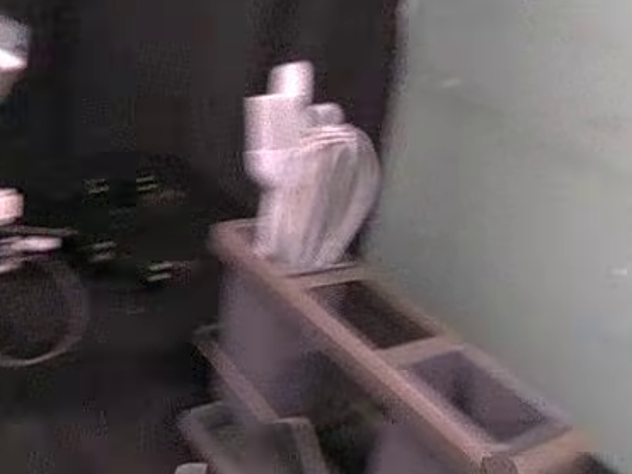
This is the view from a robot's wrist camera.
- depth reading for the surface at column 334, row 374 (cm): 57.6
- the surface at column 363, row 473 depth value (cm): 47.8
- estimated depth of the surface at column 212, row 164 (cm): 102.4
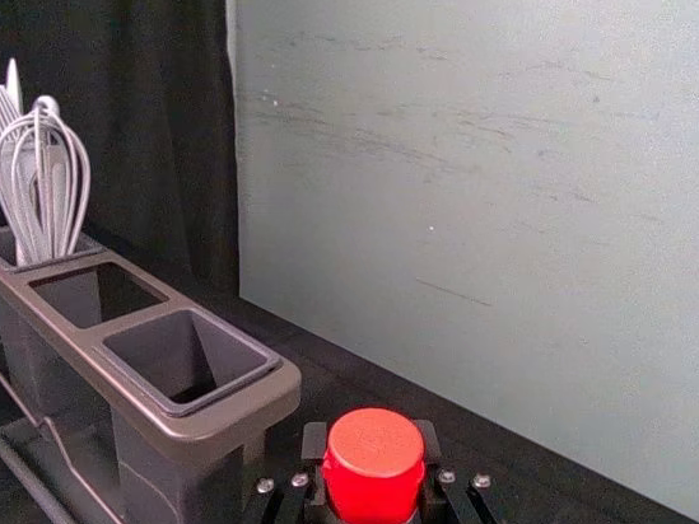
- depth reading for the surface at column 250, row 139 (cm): 91.5
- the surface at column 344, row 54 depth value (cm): 75.2
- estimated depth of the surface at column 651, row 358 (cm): 62.7
